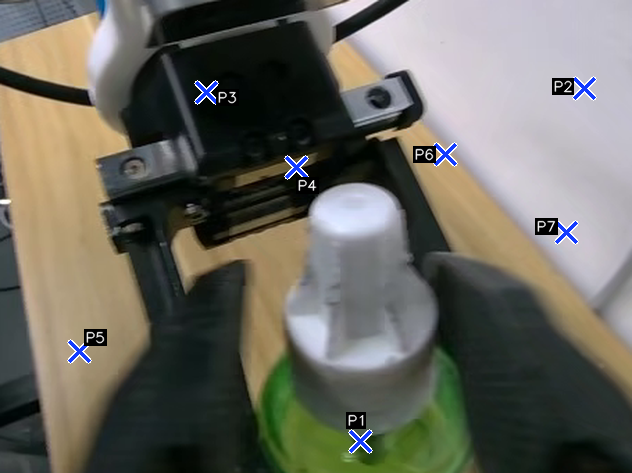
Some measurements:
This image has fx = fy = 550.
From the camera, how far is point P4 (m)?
0.130
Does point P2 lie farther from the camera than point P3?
yes
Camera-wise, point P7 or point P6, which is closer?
point P7
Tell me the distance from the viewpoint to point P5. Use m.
0.322
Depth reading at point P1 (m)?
0.100
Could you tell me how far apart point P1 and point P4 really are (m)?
0.063
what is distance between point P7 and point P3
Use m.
0.290
